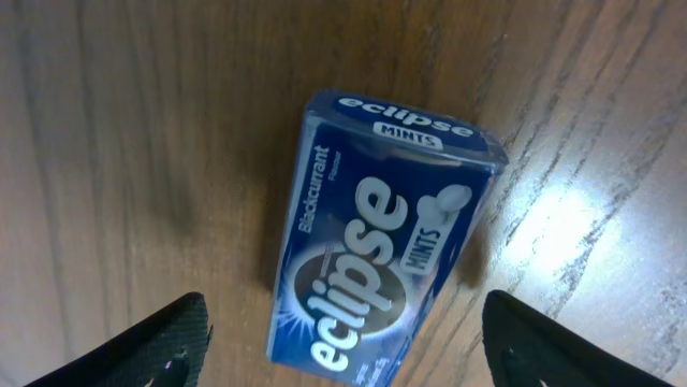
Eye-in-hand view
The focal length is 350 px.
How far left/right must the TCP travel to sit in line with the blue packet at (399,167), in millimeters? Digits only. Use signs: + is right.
11
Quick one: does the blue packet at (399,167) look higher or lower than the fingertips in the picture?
higher
